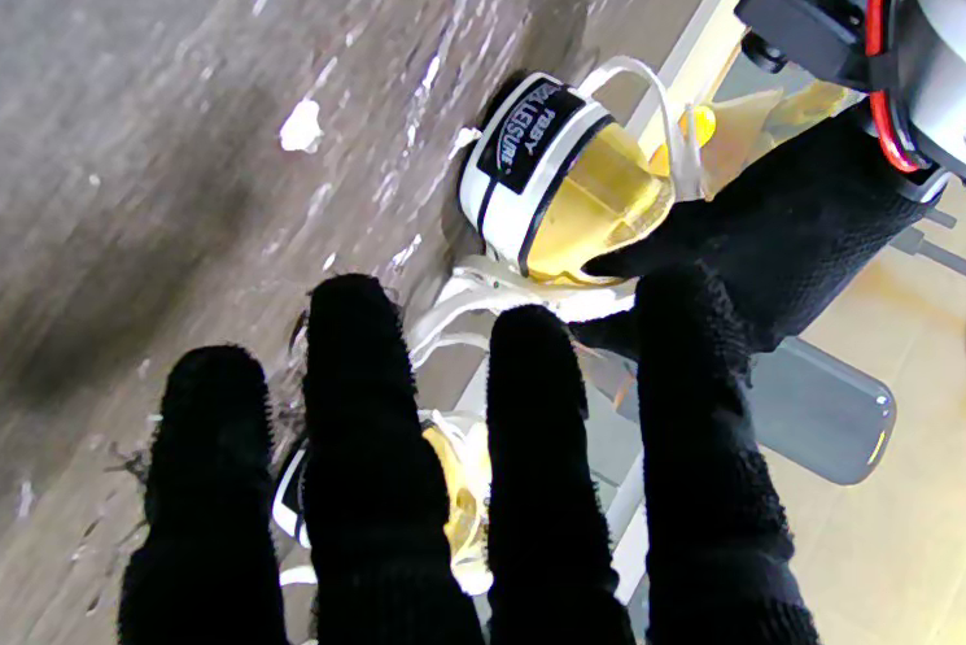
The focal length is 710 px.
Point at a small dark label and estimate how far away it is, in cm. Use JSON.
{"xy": [543, 109], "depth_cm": 24.3}
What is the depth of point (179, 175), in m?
0.122
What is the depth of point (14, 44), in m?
0.082
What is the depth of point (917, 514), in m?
0.538
